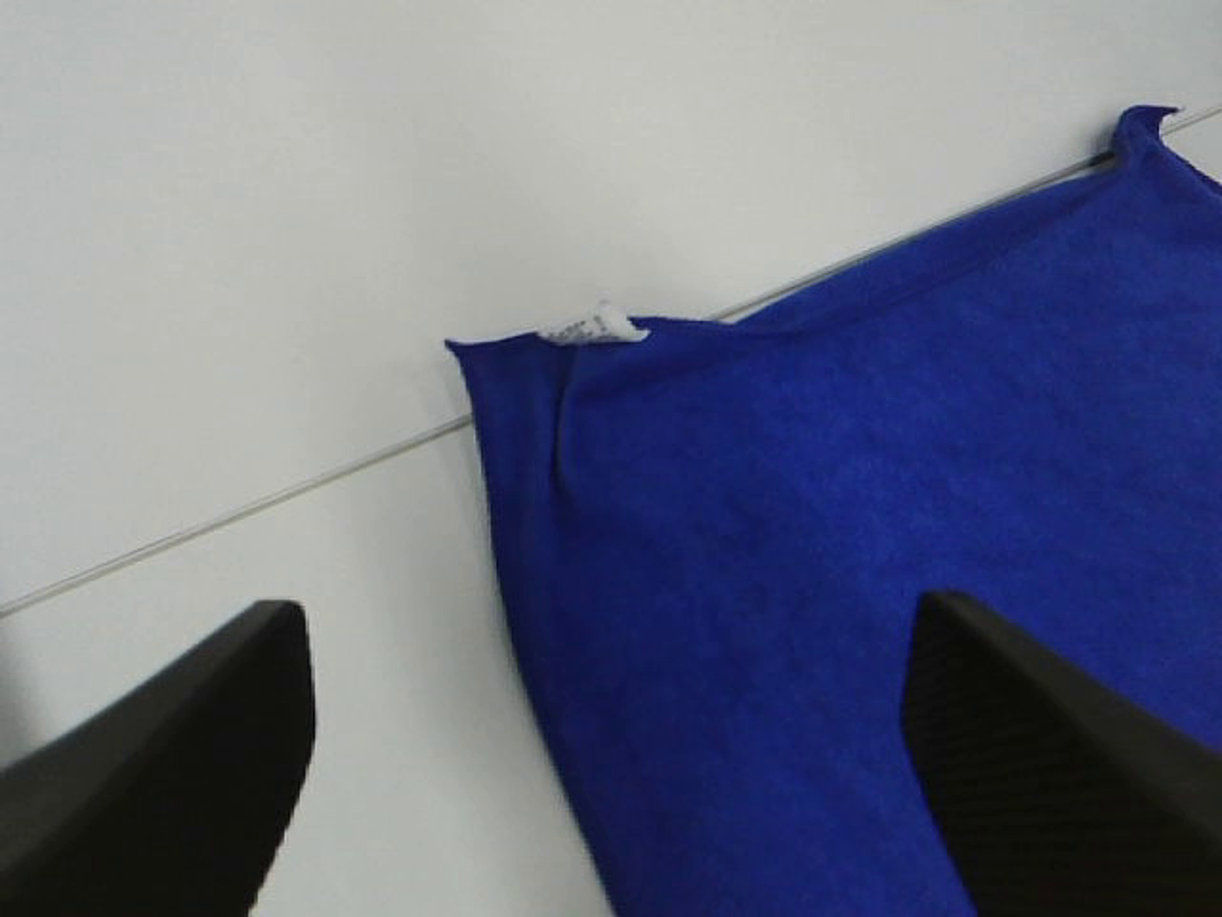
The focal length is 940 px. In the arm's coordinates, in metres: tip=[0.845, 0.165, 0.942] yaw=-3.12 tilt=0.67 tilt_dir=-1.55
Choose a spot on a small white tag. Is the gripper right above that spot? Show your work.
Small white tag: at (608, 325)
Going straight down, the gripper lands at: (590, 699)
Error right in the image ≈ 0.005 m
Error up in the image ≈ 0.131 m
Image right, in the arm's axes = (cos(yaw), sin(yaw)) = (cos(-3.12), sin(-3.12)) = (-1.000, -0.022)
Image up, in the arm's axes = (-sin(yaw), cos(yaw)) = (0.022, -1.000)
Move = error right · image right + error up · image up = 0.005 · (-1.000, -0.022) + 0.131 · (0.022, -1.000) = (-0.002, -0.131) m
New position = tip + move = (0.845, 0.165) + (-0.002, -0.131) = (0.843, 0.034) m
Distance to move = √((-0.002)² + (-0.131)²) = 0.131 m
Lined up (within 0.02 m)? 0.131 ≥ 0.02, so no
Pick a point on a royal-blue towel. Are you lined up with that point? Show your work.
Royal-blue towel: at (982, 411)
Going straight down, the gripper lands at: (590, 699)
Error right in the image ≈ 0.150 m
Error up in the image ≈ 0.108 m
Image right, in the arm's axes = (cos(yaw), sin(yaw)) = (cos(-3.12), sin(-3.12)) = (-1.000, -0.022)
Image up, in the arm's axes = (-sin(yaw), cos(yaw)) = (0.022, -1.000)
Move = error right · image right + error up · image up = 0.150 · (-1.000, -0.022) + 0.108 · (0.022, -1.000) = (-0.148, -0.111) m
New position = tip + move = (0.845, 0.165) + (-0.148, -0.111) = (0.697, 0.054) m
Distance to move = √((-0.148)² + (-0.111)²) = 0.185 m
Lined up (within 0.02 m)? 0.185 ≥ 0.02, so no
